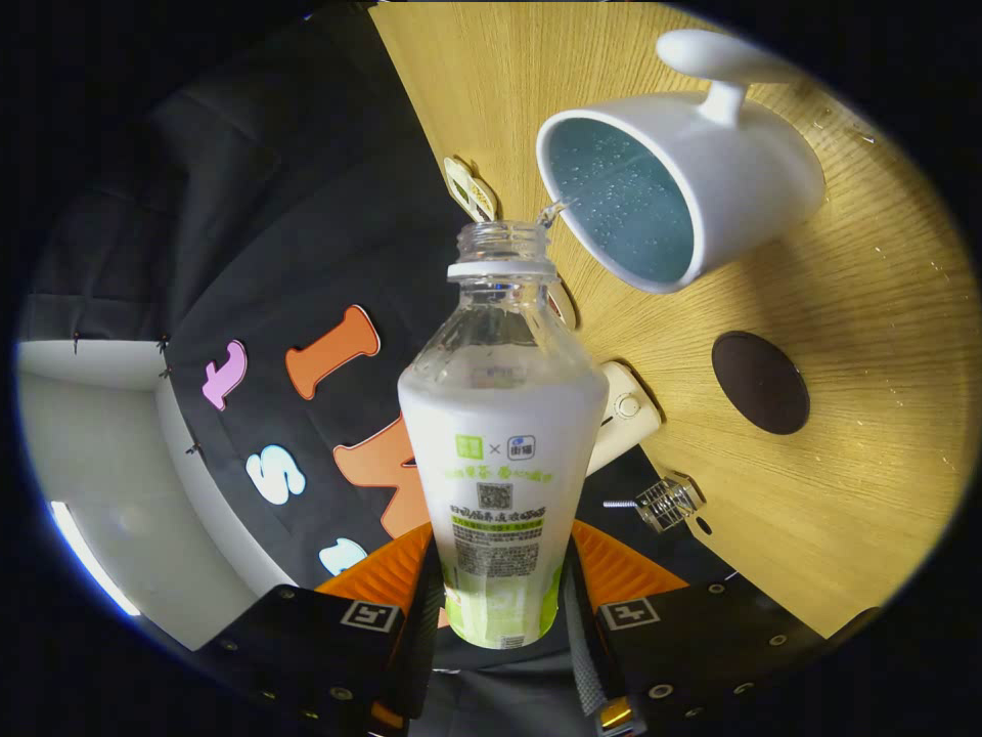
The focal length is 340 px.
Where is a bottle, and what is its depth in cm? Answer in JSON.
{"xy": [502, 440], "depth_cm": 7.6}
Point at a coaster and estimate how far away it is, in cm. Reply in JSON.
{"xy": [760, 383], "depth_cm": 21.9}
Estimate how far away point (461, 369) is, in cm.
8.0
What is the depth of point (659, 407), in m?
0.45
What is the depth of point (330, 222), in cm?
79.9
